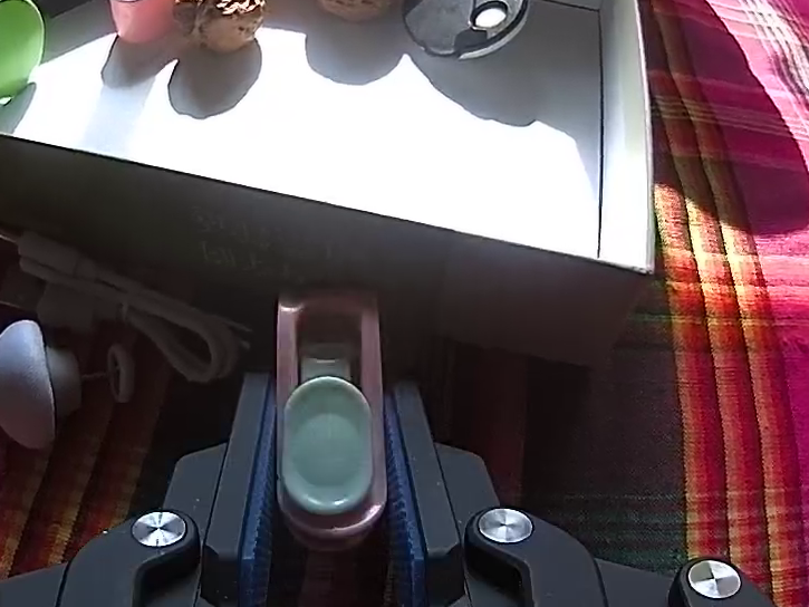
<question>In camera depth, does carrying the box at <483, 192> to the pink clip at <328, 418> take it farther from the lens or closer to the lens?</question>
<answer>Closer.</answer>
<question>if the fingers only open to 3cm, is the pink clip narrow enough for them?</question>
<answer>Yes.</answer>
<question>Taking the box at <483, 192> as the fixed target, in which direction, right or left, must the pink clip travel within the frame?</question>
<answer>Right.</answer>
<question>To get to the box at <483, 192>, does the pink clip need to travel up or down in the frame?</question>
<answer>Up.</answer>
